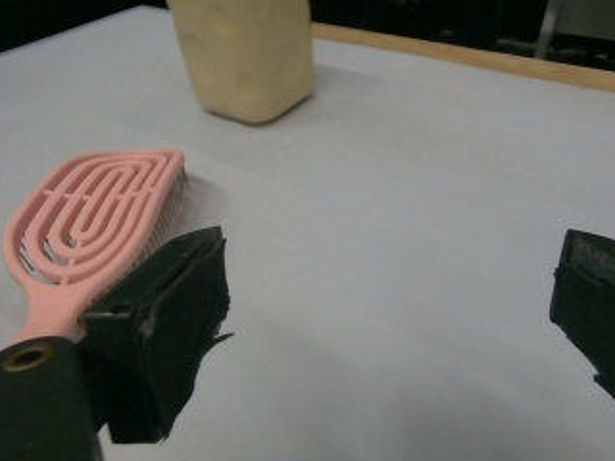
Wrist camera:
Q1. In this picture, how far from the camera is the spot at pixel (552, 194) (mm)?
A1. 244

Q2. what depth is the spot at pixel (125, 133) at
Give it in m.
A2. 0.356

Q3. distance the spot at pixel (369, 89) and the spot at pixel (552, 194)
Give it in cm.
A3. 19.3

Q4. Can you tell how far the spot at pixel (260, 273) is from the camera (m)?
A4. 0.227

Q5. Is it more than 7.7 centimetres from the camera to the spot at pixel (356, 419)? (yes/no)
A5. yes

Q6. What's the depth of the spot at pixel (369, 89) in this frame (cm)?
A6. 37.4

